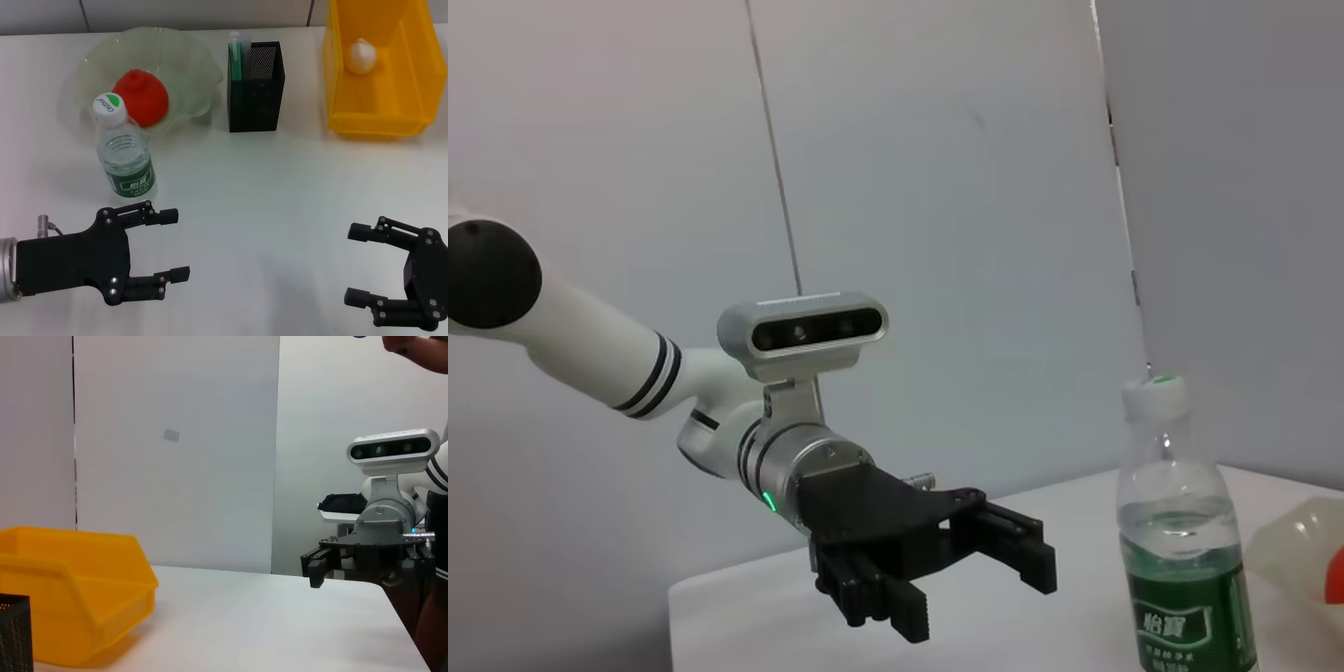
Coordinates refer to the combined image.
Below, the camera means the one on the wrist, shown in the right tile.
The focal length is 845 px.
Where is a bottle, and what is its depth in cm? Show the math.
Pixel: (1178, 538)
Opposite edges: (1121, 537), (1237, 519)
Span in the image = √((1237 − 1121)² + (537 − 519)²) = 117 px
Real span ≈ 5.8 cm
Distance from the camera = focal length × real span ÷ span in the image = 845 × 5.8 ÷ 117 = 41.9 cm
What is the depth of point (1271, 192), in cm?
80.4
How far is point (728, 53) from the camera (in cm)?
85.1
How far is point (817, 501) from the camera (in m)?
0.431
